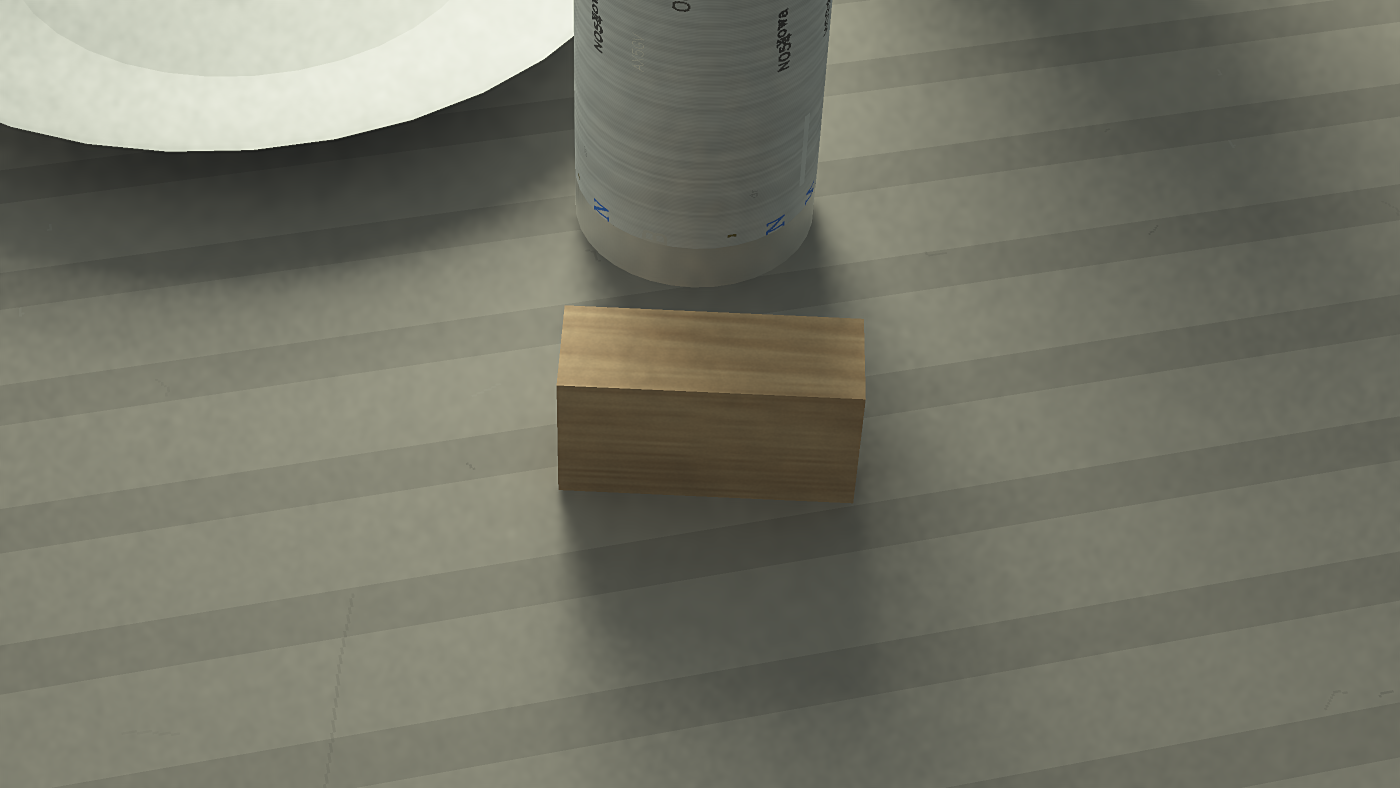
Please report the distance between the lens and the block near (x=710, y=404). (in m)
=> about 0.588 meters
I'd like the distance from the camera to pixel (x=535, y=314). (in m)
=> about 0.658 meters
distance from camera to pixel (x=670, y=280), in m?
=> about 0.666 meters
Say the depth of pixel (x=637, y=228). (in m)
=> about 0.656 meters
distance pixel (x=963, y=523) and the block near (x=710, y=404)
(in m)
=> about 0.076 meters
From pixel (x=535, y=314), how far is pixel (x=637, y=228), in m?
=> about 0.037 meters
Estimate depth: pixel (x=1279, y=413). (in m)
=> about 0.640 meters
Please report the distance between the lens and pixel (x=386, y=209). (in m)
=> about 0.685 meters
